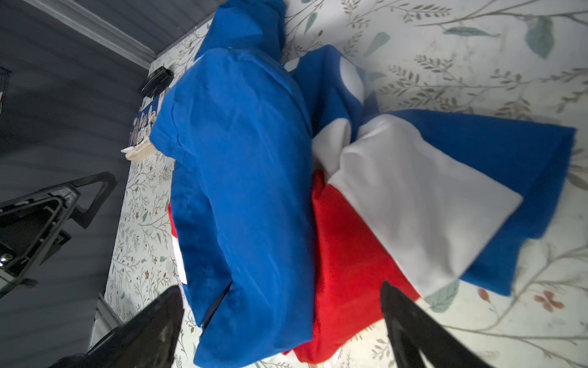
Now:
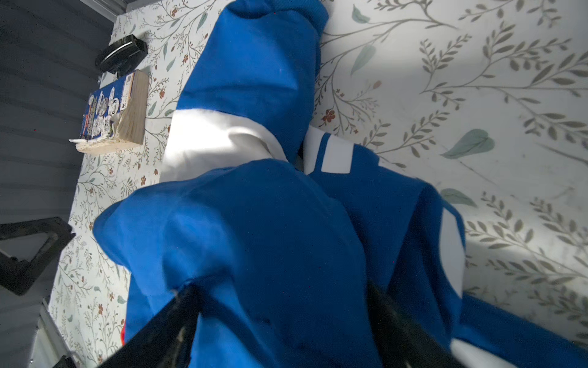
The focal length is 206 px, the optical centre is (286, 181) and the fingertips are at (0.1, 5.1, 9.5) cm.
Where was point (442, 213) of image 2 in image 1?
[340, 58]
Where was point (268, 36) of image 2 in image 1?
[242, 12]
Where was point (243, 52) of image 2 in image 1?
[230, 25]
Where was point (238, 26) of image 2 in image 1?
[225, 12]
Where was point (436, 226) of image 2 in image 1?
[338, 66]
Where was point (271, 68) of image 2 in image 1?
[246, 27]
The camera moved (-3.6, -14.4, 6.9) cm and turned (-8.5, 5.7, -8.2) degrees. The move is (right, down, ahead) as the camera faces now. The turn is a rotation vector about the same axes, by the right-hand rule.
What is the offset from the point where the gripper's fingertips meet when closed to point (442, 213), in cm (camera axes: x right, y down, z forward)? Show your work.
Match in image 1: (340, 58)
Lens distortion: small, but non-square pixels can throw off triangulation
Depth by eye ~ 11.0 cm
Right of the camera = (x - centre x) * depth / focal length = (442 - 286) * 11.0 / 206 = 8.3 cm
Down from the camera = (y - centre y) * depth / focal length = (213 - 181) * 11.0 / 206 = 1.7 cm
Offset = (right, down, depth) - fingertips = (8.3, 1.7, 11.0) - (0.1, 5.1, 9.5) = (8.2, -3.4, 1.5) cm
Between the fingers? no
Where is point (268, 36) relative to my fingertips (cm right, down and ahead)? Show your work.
Match in image 1: (242, 12)
Lens distortion: small, but non-square pixels can throw off triangulation
Depth by eye ~ 14.9 cm
Right of the camera ~ -1.3 cm
Down from the camera ~ -9.8 cm
Offset = (right, down, depth) - fingertips = (-1.3, -9.8, 14.9) - (0.1, 5.1, 9.5) = (-1.4, -14.9, 5.4) cm
Between the fingers? no
